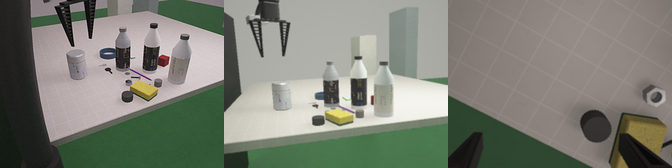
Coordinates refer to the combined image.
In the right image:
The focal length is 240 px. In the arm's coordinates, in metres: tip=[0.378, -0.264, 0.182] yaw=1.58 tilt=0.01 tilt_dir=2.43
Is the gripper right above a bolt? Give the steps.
Bolt: at (666, 144)
Where the gripper would land: (537, 52)
Offset right in the picture: about 0.196 m
Offset up in the picture: about -0.137 m
Picture right, in the arm's axes = (cos(yaw), sin(yaw)) = (cos(1.58), sin(1.58)) = (-0.009, 1.000)
Picture up, in the arm's axes = (-sin(yaw), cos(yaw)) = (-1.000, -0.009)
Move = offset right * picture right + offset up * picture up = 0.196 * (-0.009, 1.000) + (-0.137) * (-1.000, -0.009) = (0.135, 0.197) m
Goal = tip + move = (0.378, -0.264) + (0.135, 0.197) = (0.513, -0.067) m
Distance to move = sqrt(0.135^2 + 0.197^2) = 0.239 m
Lined up (within 0.02 m)? 0.239 >= 0.02, so no
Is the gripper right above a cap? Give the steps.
Cap: at (595, 126)
Where the gripper would land: (537, 52)
Offset right in the picture: about 0.082 m
Offset up in the picture: about -0.100 m
Picture right, in the arm's axes = (cos(yaw), sin(yaw)) = (cos(1.58), sin(1.58)) = (-0.009, 1.000)
Picture up, in the arm's axes = (-sin(yaw), cos(yaw)) = (-1.000, -0.009)
Move = offset right * picture right + offset up * picture up = 0.082 * (-0.009, 1.000) + (-0.100) * (-1.000, -0.009) = (0.099, 0.083) m
Goal = tip + move = (0.378, -0.264) + (0.099, 0.083) = (0.477, -0.181) m
Distance to move = sqrt(0.099^2 + 0.083^2) = 0.129 m
Lined up (within 0.02 m)? 0.129 >= 0.02, so no
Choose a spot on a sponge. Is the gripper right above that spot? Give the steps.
Sponge: at (641, 132)
Where the gripper would land: (537, 52)
Offset right in the picture: about 0.145 m
Offset up in the picture: about -0.105 m
Picture right, in the arm's axes = (cos(yaw), sin(yaw)) = (cos(1.58), sin(1.58)) = (-0.009, 1.000)
Picture up, in the arm's axes = (-sin(yaw), cos(yaw)) = (-1.000, -0.009)
Move = offset right * picture right + offset up * picture up = 0.145 * (-0.009, 1.000) + (-0.105) * (-1.000, -0.009) = (0.104, 0.146) m
Goal = tip + move = (0.378, -0.264) + (0.104, 0.146) = (0.482, -0.118) m
Distance to move = sqrt(0.104^2 + 0.146^2) = 0.179 m
Lined up (within 0.02 m)? 0.179 >= 0.02, so no
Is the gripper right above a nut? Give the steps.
Nut: at (657, 98)
Where the gripper would land: (537, 52)
Offset right in the picture: about 0.173 m
Offset up in the picture: about -0.065 m
Picture right, in the arm's axes = (cos(yaw), sin(yaw)) = (cos(1.58), sin(1.58)) = (-0.009, 1.000)
Picture up, in the arm's axes = (-sin(yaw), cos(yaw)) = (-1.000, -0.009)
Move = offset right * picture right + offset up * picture up = 0.173 * (-0.009, 1.000) + (-0.065) * (-1.000, -0.009) = (0.063, 0.174) m
Goal = tip + move = (0.378, -0.264) + (0.063, 0.174) = (0.441, -0.090) m
Distance to move = sqrt(0.063^2 + 0.174^2) = 0.185 m
Lined up (within 0.02 m)? 0.185 >= 0.02, so no
